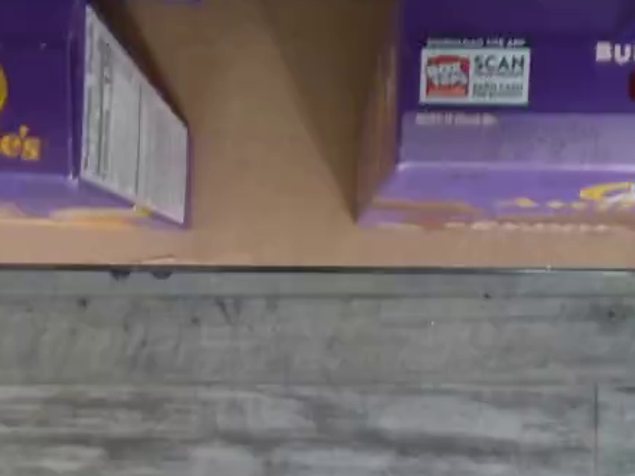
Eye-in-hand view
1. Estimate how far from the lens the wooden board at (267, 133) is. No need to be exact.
41 cm
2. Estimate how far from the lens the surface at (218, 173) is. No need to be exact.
41 cm
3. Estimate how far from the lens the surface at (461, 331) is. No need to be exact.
47 cm
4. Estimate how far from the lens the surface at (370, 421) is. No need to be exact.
47 cm
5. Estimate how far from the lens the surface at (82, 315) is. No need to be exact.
47 cm
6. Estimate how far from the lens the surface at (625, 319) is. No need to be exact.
47 cm
